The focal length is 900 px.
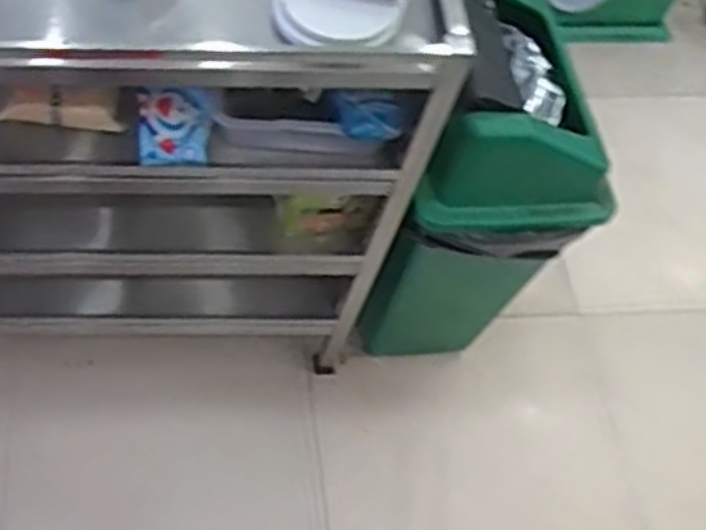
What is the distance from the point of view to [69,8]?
50.28 inches

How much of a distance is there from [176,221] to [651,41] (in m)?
1.341

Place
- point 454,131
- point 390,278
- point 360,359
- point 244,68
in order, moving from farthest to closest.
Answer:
point 360,359 > point 390,278 > point 454,131 > point 244,68

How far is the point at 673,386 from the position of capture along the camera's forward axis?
1.997 meters

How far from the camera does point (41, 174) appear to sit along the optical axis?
1193mm

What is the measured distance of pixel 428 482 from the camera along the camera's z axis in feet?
6.074

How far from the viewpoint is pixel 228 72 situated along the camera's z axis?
1.136 meters

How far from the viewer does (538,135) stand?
131.0 centimetres

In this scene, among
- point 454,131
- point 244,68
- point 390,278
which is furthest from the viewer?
point 390,278

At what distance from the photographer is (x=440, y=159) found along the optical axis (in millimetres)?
1302

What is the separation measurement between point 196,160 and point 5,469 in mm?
982

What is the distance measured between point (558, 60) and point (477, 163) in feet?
0.918

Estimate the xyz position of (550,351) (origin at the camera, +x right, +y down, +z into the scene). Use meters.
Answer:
(0.398, 0.179, 1.978)

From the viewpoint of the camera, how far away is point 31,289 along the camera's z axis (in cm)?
159.8

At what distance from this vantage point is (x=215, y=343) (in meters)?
1.789

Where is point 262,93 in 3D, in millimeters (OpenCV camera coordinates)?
(-126, -237, 1233)

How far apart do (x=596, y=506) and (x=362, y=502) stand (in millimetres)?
450

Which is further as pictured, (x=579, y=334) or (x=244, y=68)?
(x=579, y=334)

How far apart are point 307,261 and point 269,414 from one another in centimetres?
44.0

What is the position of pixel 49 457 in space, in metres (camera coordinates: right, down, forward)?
(-0.642, 0.412, 1.836)

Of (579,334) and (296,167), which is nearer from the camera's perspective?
(296,167)

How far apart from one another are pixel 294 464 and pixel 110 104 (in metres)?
0.914

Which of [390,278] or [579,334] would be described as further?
[579,334]
